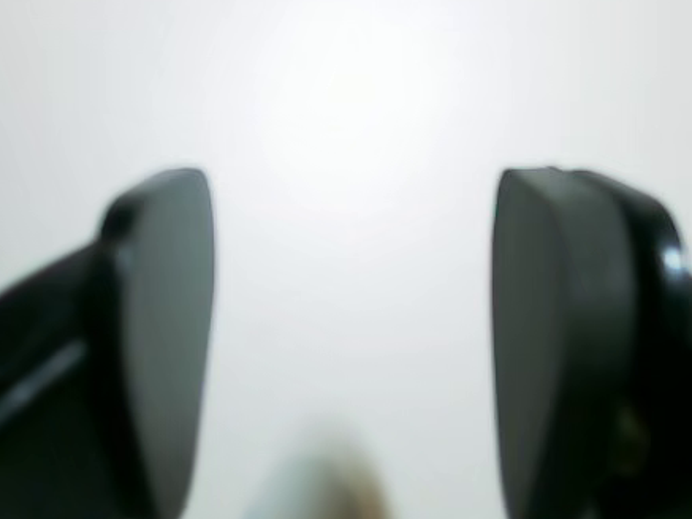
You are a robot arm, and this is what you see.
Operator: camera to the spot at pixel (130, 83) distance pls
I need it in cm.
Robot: 16.8
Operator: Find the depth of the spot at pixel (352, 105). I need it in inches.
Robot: 6.9
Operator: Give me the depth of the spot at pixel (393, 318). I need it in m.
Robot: 0.163
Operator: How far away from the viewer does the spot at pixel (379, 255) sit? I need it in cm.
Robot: 16.7
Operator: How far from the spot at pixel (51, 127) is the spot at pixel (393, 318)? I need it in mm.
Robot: 73
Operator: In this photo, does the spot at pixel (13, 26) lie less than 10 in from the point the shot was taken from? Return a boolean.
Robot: True
